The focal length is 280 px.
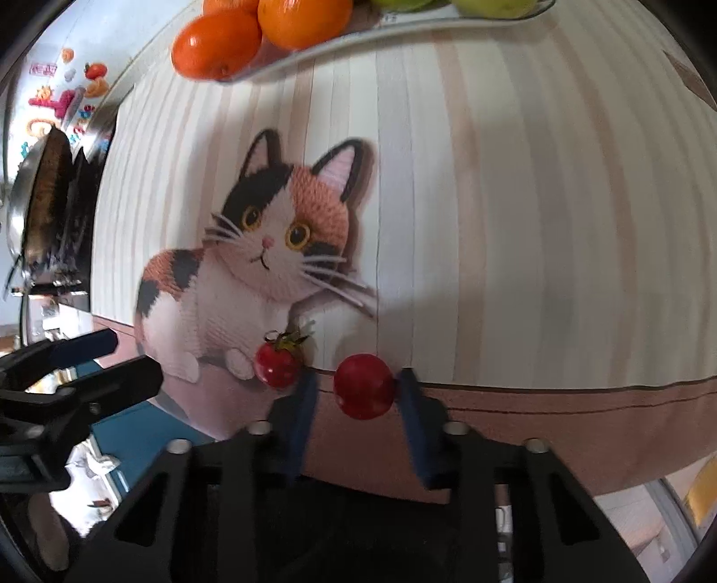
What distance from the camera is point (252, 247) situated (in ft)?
0.53

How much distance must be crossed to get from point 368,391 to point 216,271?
132mm

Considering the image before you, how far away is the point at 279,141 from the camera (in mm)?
150

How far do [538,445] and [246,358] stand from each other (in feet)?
0.54

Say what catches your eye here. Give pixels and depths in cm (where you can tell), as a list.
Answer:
- dark appliance (58, 215)
- stemless cherry tomato (364, 393): 11.5 cm
- green stem (286, 342): 14.8 cm

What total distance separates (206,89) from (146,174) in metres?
0.12

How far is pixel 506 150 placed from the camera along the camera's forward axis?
10.5cm

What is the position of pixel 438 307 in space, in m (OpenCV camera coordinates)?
(0.037, 0.001, 0.124)

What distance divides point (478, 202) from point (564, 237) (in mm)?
45

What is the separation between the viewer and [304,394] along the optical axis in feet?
0.30

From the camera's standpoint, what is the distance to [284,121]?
0.486 feet

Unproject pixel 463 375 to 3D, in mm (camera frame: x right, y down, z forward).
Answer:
(50, 33, 121)

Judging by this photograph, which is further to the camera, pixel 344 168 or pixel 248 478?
pixel 344 168

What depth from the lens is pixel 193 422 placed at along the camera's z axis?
0.666ft

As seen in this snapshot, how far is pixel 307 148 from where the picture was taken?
143mm

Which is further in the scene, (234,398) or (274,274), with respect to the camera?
(234,398)

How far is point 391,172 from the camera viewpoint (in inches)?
4.99
